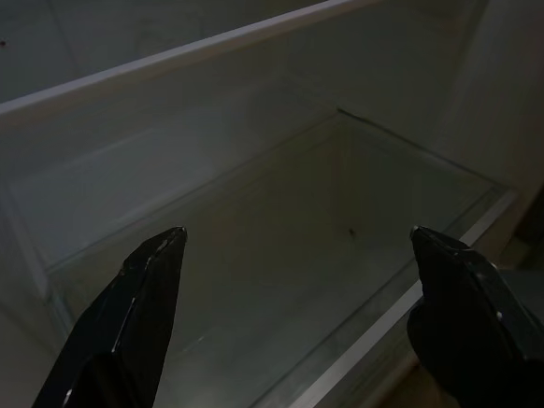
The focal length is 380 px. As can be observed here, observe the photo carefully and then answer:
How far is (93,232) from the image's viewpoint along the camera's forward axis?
16.49 inches

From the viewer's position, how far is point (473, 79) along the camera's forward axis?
1.253 feet

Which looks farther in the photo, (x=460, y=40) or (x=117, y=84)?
(x=460, y=40)

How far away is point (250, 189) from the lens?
51.1 centimetres

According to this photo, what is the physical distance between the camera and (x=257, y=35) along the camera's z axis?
20.4 centimetres

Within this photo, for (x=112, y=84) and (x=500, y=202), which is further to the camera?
(x=500, y=202)

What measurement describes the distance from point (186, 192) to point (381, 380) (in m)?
0.346

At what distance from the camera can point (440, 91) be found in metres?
0.415

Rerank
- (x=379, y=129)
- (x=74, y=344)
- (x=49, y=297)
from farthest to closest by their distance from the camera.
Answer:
(x=379, y=129)
(x=49, y=297)
(x=74, y=344)

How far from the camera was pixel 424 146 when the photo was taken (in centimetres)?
46.4

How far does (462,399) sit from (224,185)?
1.406 ft

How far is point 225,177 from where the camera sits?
1.632 feet

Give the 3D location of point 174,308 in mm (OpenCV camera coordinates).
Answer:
(-25, 26, 96)

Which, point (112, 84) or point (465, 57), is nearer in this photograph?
point (112, 84)

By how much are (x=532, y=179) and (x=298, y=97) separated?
0.310 meters

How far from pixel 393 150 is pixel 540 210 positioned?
0.178 meters

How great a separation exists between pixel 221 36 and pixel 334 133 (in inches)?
14.90

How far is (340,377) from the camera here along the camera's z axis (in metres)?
0.272

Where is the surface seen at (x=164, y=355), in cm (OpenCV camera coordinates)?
(-2.4, 3.4, 8.6)

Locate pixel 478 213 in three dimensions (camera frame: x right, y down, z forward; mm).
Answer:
(224, 10, 413)

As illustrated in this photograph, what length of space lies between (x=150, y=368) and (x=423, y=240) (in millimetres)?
73

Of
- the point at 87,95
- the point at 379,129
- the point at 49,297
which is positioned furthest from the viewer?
the point at 379,129

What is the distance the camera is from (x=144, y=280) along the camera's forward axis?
0.259 feet
